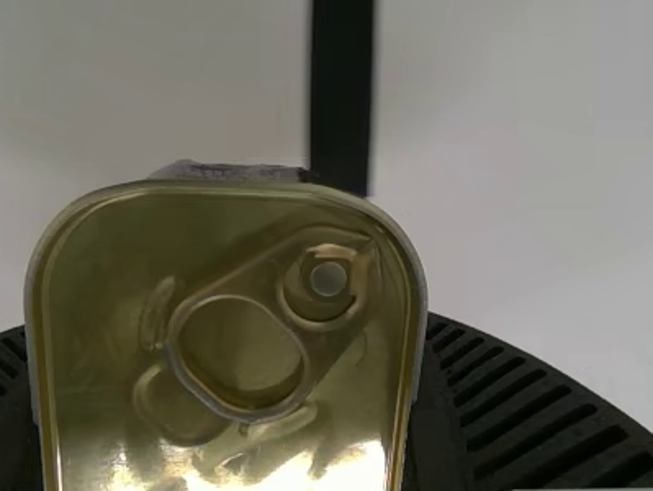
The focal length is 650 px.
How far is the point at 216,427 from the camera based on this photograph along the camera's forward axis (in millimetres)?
86

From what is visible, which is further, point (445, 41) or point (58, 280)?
point (445, 41)

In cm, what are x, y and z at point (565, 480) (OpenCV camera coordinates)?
(2.8, 2.7, 7.5)

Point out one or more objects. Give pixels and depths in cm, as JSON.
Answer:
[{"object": "gold tin", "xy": [229, 434], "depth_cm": 8.7}]

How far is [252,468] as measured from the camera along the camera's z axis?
88mm

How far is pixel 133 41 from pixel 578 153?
0.13 metres

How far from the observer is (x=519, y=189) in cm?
19.9

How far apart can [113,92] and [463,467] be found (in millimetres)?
146

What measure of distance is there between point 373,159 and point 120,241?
0.12m

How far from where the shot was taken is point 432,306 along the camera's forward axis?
0.20 metres

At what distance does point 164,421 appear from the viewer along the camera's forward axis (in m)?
0.09

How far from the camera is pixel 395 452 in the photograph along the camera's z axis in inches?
3.56

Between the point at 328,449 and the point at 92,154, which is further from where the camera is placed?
the point at 92,154

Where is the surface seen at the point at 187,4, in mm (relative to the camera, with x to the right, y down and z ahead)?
(-38, -66, 178)

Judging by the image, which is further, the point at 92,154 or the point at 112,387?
the point at 92,154

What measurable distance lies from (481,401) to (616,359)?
0.470ft

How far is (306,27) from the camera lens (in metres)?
0.18

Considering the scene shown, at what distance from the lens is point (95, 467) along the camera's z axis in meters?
0.09
